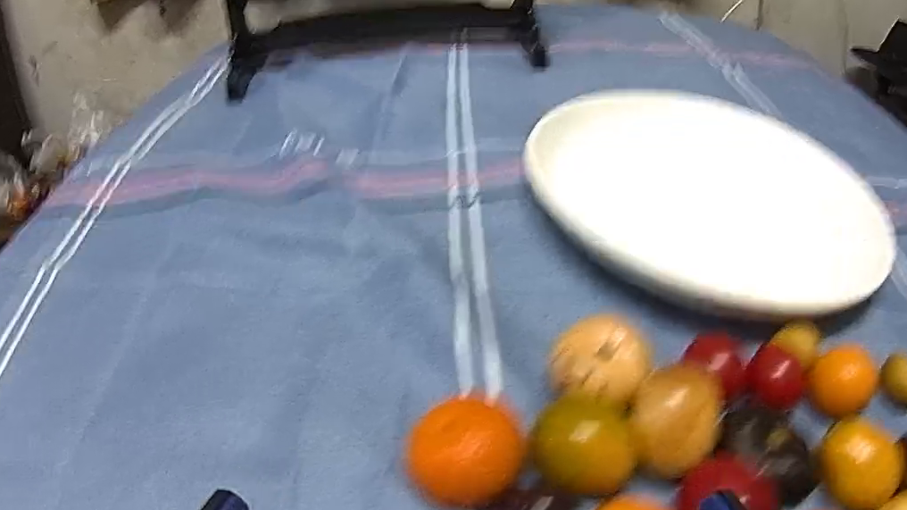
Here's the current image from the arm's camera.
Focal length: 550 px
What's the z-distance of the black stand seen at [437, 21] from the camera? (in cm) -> About 55.8 centimeters from the camera.
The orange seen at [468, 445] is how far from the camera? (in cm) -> The depth is 19.0 centimeters.
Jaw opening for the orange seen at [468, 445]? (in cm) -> Best guess: 4.3 centimeters.
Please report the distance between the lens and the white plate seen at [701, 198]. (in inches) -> That's 13.7 inches.
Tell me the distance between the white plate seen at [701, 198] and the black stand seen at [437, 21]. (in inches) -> Straight line: 15.5 inches.
